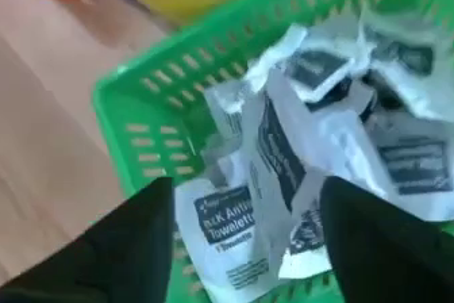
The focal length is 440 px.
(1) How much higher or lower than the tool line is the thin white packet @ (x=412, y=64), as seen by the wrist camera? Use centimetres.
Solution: 1.5 up
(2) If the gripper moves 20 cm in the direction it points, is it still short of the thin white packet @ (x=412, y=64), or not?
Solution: no
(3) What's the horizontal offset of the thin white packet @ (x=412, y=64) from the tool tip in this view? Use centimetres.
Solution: 6.8 right
